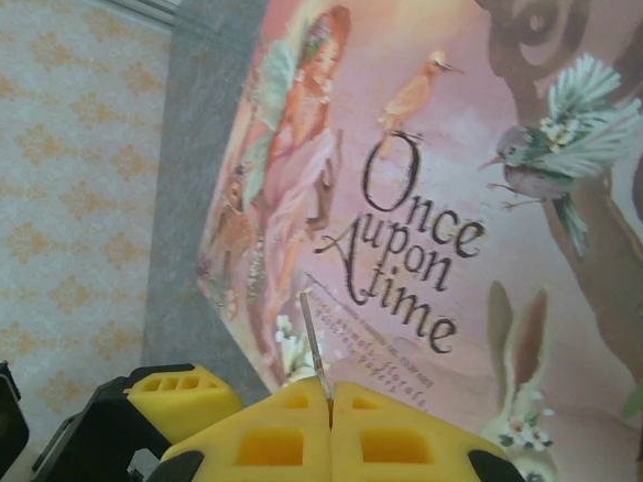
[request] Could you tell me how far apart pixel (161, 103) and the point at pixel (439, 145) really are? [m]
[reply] ~0.716 m.
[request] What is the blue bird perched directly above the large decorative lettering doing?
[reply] The bird perched directly above the lettering is orange rather than blue, and it is simply perching.
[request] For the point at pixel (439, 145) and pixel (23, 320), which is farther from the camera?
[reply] Pixel (23, 320).
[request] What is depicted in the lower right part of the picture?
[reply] A rabbit with long upright ears and flowers is depicted there.
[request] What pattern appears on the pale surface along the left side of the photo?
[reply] The pale surface bears a repeating yellow-orange floral pattern.
